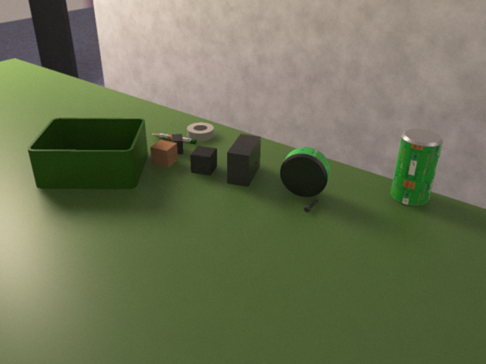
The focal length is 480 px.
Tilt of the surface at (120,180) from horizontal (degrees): 90
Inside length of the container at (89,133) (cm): 17.6
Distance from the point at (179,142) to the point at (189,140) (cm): 5.5
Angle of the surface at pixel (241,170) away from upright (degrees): 0
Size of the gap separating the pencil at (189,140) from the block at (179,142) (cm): 1.6
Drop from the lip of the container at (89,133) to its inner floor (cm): 7.2
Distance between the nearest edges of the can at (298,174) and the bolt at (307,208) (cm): 1.1
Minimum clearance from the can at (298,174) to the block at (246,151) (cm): 5.7
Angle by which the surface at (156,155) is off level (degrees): 90
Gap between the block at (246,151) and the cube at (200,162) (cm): 3.8
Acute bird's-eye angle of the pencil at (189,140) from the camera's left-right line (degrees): 21
